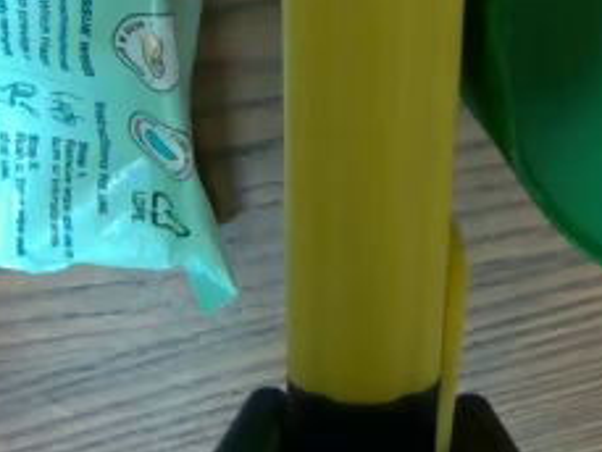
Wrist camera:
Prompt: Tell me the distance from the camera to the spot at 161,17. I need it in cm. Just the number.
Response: 11.5

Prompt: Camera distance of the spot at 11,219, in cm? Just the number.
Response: 14.7

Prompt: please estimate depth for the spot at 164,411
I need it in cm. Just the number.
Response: 19.8

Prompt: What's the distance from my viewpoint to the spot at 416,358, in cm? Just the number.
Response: 7.3

